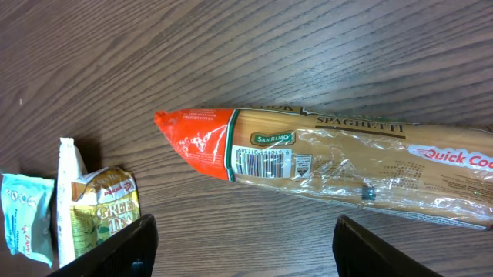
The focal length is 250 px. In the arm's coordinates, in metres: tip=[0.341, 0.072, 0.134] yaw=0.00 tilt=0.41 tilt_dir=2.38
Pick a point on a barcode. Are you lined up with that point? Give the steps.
Barcode: at (263, 161)
Going straight down, the gripper lands at: (282, 167)
Error right in the image ≈ -0.013 m
Error up in the image ≈ 0.004 m
Image right, in the arm's axes = (cos(yaw), sin(yaw)) = (cos(0.00), sin(0.00)) = (1.000, 0.000)
Image up, in the arm's axes = (-sin(yaw), cos(yaw)) = (0.000, 1.000)
Move = error right × image right + error up × image up = -0.013 × (1.000, 0.000) + 0.004 × (0.000, 1.000) = (-0.013, 0.004) m
New position = tip + move = (0.341, 0.072) + (-0.013, 0.004) = (0.328, 0.076) m
Distance to move = √((-0.013)² + 0.004²) = 0.014 m
Lined up (within 0.02 m)? 0.014 < 0.02, so yes
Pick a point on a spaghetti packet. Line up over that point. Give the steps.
Spaghetti packet: at (330, 170)
Going straight down, the gripper lands at: (282, 167)
Error right in the image ≈ 0.034 m
Error up in the image ≈ 0.000 m
Image right, in the arm's axes = (cos(yaw), sin(yaw)) = (cos(0.00), sin(0.00)) = (1.000, 0.000)
Image up, in the arm's axes = (-sin(yaw), cos(yaw)) = (0.000, 1.000)
Move = error right × image right + error up × image up = 0.034 × (1.000, 0.000) + 0.000 × (0.000, 1.000) = (0.034, 0.000) m
New position = tip + move = (0.341, 0.072) + (0.034, 0.000) = (0.375, 0.072) m
Distance to move = √(0.034² + 0.000²) = 0.034 m
Lined up before the move (within 0.02 m)? 0.034 ≥ 0.02, so no
